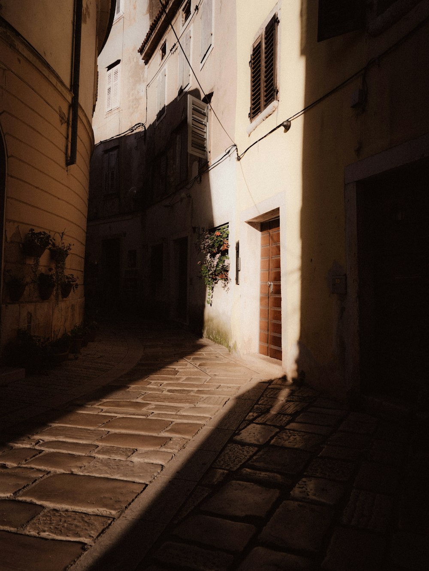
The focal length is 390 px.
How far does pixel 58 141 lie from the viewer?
21.8 feet

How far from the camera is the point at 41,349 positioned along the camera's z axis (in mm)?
5477

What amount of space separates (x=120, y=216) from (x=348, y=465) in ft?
46.5

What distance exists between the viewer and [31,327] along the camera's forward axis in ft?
19.3

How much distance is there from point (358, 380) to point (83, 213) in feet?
21.9

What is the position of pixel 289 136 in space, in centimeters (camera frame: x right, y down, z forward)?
(100, -200, 526)

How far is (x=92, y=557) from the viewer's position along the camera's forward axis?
5.49ft

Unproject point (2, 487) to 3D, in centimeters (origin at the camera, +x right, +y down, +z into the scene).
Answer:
(-122, 116, 226)

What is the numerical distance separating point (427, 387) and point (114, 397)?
9.91 ft

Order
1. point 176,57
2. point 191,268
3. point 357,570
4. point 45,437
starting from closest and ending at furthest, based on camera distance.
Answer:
point 357,570 → point 45,437 → point 191,268 → point 176,57

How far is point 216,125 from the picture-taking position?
327 inches

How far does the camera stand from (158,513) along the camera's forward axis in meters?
2.01

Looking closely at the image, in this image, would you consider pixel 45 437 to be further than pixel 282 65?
No

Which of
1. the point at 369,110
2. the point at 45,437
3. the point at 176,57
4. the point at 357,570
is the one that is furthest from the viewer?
the point at 176,57

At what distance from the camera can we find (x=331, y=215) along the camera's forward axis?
4355 millimetres

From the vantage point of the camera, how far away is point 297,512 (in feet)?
6.68

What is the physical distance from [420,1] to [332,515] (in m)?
3.93

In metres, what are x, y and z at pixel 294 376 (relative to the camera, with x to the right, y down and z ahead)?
(1.02, 1.17, 5.02)

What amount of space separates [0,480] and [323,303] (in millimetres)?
3455

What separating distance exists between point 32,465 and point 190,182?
27.3ft

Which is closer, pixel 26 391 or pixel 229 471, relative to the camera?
pixel 229 471

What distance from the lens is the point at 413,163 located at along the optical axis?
3.37 m

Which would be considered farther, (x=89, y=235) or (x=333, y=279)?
(x=89, y=235)
